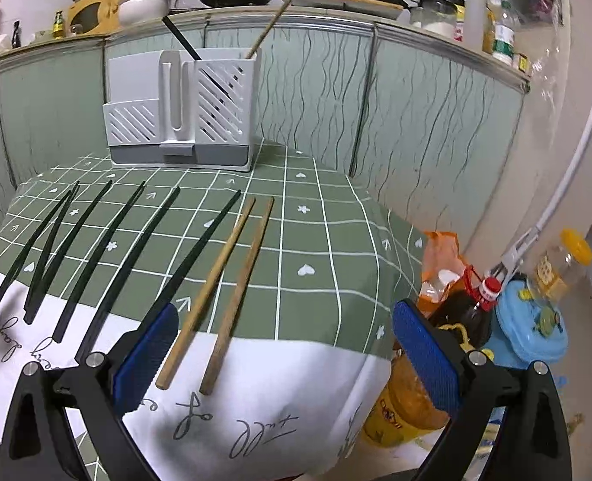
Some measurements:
(1) Which is closer to where the photo was taken from, the spot at (73, 362) or the spot at (419, 425)?
Solution: the spot at (73, 362)
(2) How much distance lies between the spot at (419, 425) and the spot at (355, 314), point to point? No need to be exact.
Solution: around 319 mm
(3) Work out which of the spot at (385, 83) and the spot at (186, 418) is closer to the camera.
Solution: the spot at (186, 418)
